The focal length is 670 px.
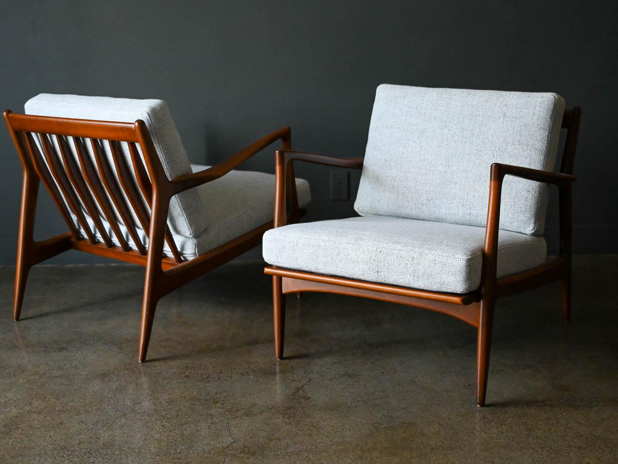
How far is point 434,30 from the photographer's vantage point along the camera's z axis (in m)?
2.85

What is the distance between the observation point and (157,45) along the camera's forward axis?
114 inches

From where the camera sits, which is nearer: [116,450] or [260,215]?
[116,450]

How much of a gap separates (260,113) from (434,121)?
3.57 ft

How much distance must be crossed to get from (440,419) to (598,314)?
3.23 ft

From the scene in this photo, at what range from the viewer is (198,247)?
2.07 metres

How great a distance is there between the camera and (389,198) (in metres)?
2.11

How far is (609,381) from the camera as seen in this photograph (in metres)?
1.78

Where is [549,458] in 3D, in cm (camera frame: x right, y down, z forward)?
(51, 48, 143)

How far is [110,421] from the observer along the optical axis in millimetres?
1641

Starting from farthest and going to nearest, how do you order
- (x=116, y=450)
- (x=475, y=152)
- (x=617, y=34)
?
1. (x=617, y=34)
2. (x=475, y=152)
3. (x=116, y=450)

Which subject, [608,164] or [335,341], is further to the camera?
[608,164]

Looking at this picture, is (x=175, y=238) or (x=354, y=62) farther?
(x=354, y=62)

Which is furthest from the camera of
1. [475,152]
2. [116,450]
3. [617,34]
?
[617,34]

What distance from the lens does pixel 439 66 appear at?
288 cm

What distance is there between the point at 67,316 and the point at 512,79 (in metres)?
2.04

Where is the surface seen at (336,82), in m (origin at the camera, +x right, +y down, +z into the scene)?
(0.12, -0.65, 2.91)

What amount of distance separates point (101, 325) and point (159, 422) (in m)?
0.76

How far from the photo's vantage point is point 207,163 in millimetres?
3006

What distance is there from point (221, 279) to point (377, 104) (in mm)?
1046

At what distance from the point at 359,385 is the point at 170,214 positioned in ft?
2.47

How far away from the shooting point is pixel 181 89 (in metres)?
2.92

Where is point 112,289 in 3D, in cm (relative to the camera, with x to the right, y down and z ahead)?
(-78, 23, 269)
